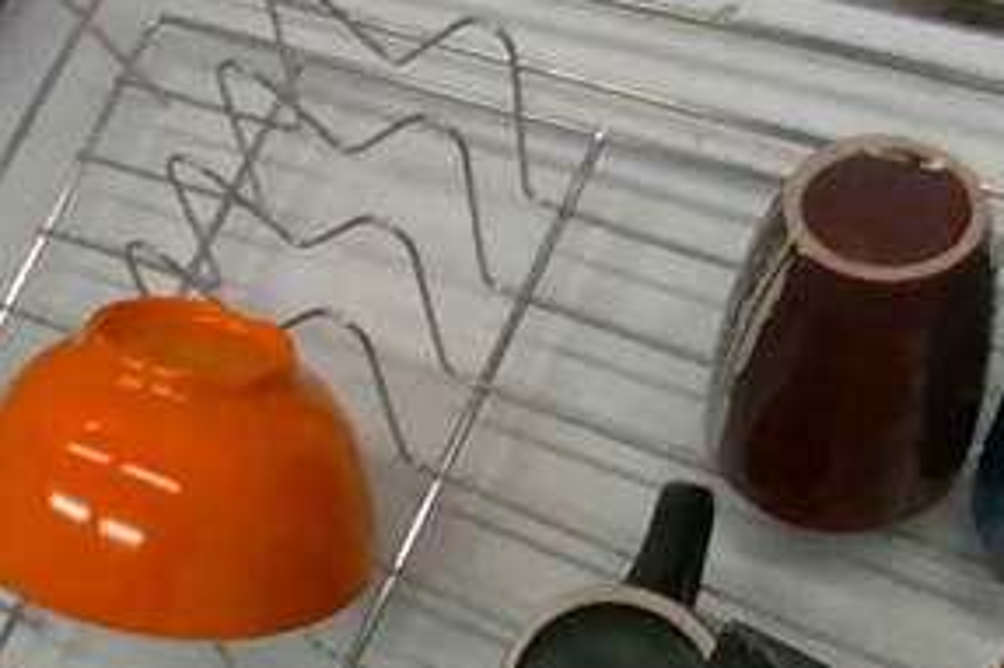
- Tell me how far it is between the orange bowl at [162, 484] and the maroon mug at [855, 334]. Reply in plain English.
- Around 15.8 centimetres.
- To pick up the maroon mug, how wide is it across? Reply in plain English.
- Somewhere near 5.7 centimetres.
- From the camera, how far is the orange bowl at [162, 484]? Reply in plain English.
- About 32.7 centimetres.
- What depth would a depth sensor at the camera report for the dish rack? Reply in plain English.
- 45.1 centimetres, roughly.
